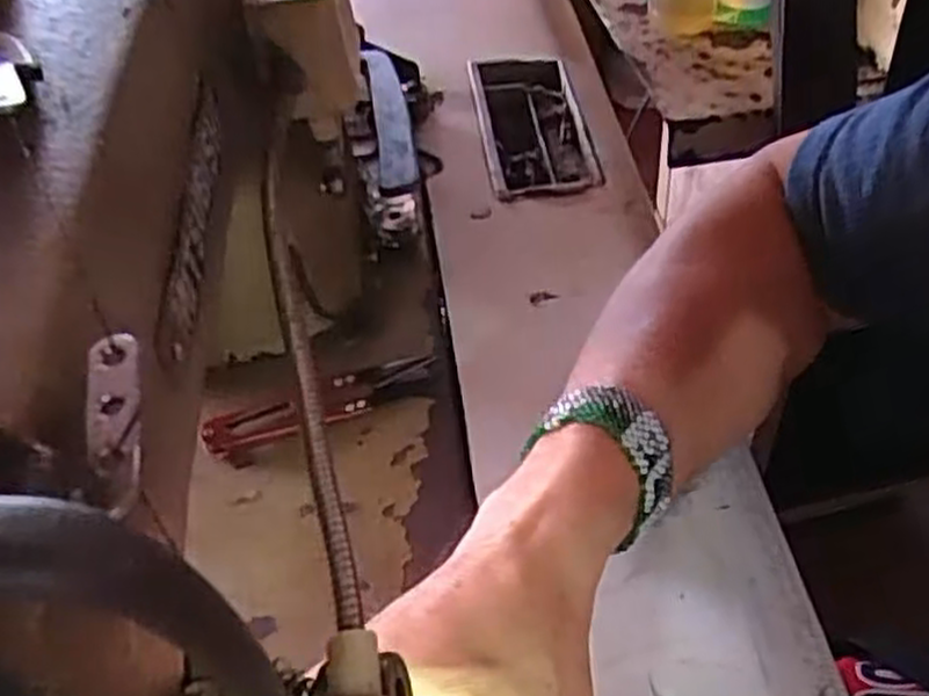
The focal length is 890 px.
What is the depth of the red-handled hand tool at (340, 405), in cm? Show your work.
Edge pixels: (206, 449), (439, 364)
True span parallel to the image plane ≈ 10.9 cm
Span in pixels = √((439 - 206)² + (449 - 364)²) = 248 px
Distance = focal length · true span / span in pixels = 890 · 10.9 / 248 = 39.1 cm
